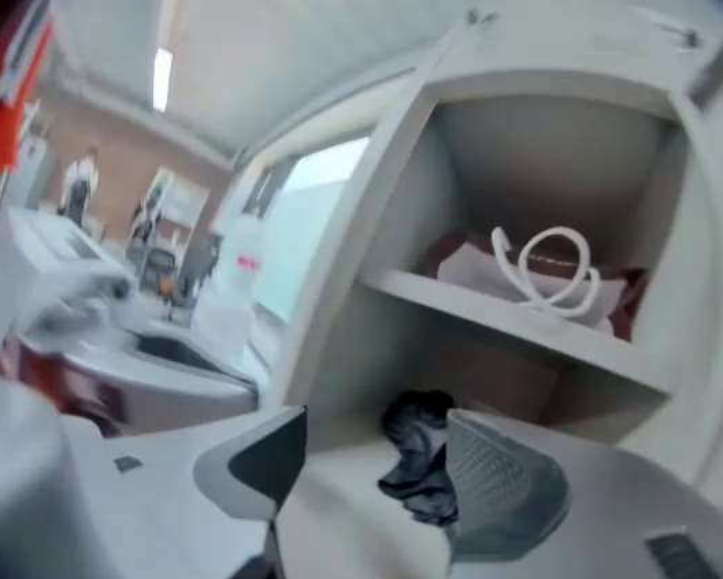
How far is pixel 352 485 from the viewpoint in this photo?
0.154 meters

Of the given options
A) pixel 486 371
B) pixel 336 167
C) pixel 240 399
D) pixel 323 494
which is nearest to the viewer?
pixel 240 399

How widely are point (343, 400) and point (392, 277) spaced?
156mm

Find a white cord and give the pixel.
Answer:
(555, 264)

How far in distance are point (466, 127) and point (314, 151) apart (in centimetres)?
254.3

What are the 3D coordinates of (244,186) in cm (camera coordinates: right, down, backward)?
(-183.2, -161.7, -288.8)

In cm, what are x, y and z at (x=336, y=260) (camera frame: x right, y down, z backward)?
(-2.0, -2.3, -16.3)

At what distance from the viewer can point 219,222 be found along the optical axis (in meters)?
2.883

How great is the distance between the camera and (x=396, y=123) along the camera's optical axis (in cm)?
16.5

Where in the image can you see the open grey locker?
[388,229]

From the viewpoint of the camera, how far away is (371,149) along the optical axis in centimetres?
17.3

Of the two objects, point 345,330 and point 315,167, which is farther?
point 315,167

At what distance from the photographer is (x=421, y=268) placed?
0.284 metres

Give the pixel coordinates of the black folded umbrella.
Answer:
[416,460]

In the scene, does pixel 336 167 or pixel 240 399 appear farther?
pixel 336 167

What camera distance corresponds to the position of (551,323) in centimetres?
10.4

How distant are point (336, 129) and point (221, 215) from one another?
2.344 metres

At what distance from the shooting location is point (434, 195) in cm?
26.3

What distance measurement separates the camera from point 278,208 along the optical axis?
2.258 m

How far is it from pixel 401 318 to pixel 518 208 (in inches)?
11.34
